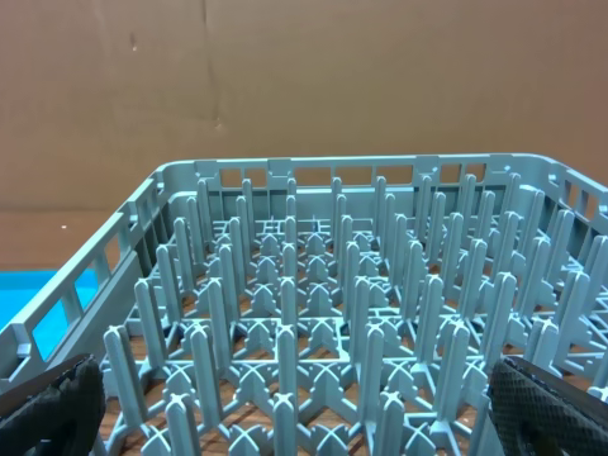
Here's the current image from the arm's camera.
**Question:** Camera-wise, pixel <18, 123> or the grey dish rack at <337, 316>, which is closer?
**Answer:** grey dish rack at <337, 316>

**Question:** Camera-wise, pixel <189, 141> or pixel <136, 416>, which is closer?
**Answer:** pixel <136, 416>

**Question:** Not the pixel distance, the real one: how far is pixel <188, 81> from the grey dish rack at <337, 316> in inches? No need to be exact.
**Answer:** 15

